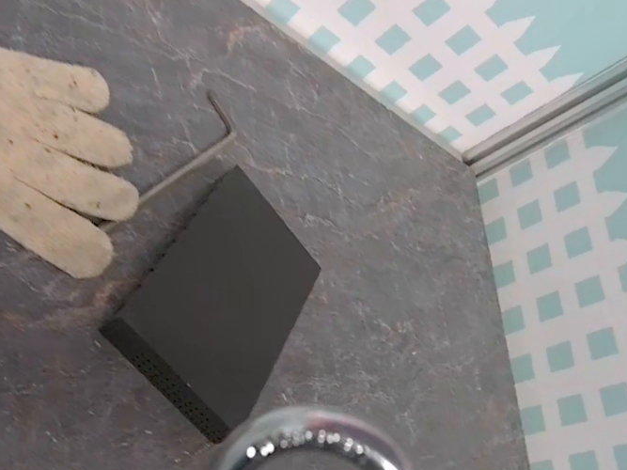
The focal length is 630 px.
[request] Taking x to grow rightward, would the offset dx = x_centre - x_object for the thin L-shaped metal hex key at x=193, y=162 be positive or negative?
[reply] positive
[request] If you cut the photo in half but wanted to keep the thin L-shaped metal hex key at x=193, y=162, which half would you throw away, right or left?
[reply] right
